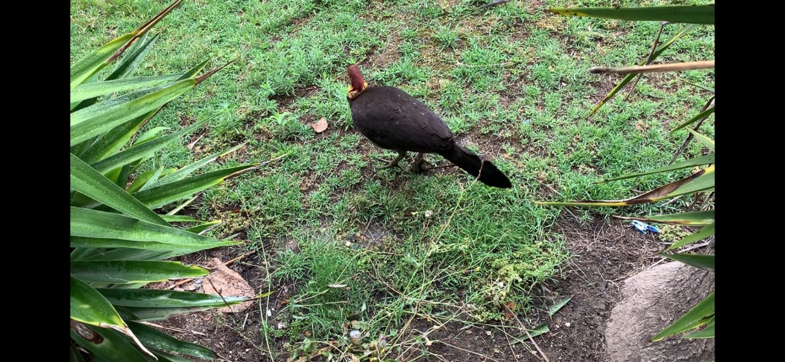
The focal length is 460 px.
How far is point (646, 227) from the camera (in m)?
3.00
